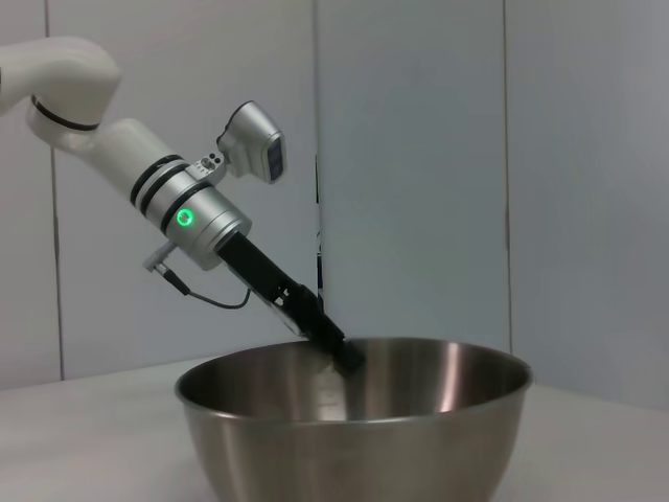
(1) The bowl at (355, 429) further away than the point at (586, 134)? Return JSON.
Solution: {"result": false}
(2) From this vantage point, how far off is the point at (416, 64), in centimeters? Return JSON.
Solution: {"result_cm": 87.1}
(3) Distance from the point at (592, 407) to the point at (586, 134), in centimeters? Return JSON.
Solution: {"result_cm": 27.7}
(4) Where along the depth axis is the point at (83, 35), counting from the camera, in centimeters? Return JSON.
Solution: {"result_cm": 84.1}
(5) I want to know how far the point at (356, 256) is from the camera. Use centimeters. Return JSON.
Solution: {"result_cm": 99.9}
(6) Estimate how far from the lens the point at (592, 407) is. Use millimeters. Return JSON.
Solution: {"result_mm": 632}
